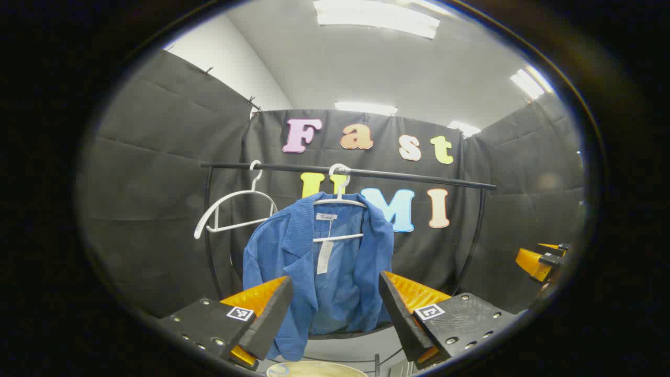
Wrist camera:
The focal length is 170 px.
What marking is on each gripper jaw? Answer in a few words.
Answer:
A black and white square marker
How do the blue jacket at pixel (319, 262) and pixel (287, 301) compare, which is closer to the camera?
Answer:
pixel (287, 301)
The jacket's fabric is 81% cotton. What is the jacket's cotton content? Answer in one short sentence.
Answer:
The jacket's fabric is 81% cotton.
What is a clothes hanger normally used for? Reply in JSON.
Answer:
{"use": "hanging up clothes"}
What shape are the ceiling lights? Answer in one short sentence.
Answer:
The ceiling lights are long rectangles.
